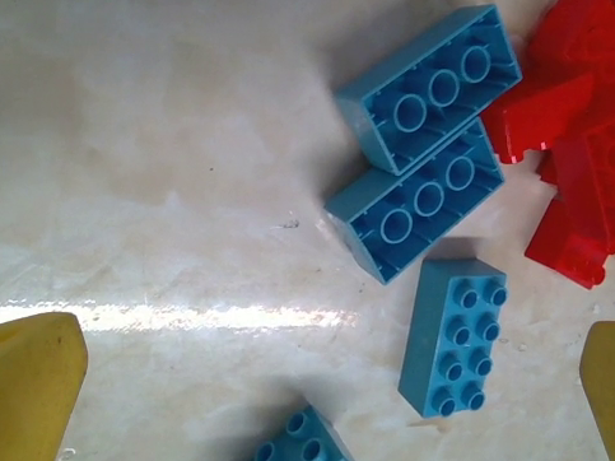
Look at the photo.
Prompt: With respect to the blue brick at [436, 84], does the small blue lego at [391, 218] appear down or up in the frame? Format: JSON
Response: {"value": "down"}

Prompt: Keeping the camera still, which direction would the blue brick at [436, 84] have to move to be centred left-to-right in the image? Answer left or right. Format: JSON
Response: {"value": "left"}

Prompt: Is the blue brick at [436, 84] thinner than 0.01 m in width? Format: JSON
Response: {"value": false}

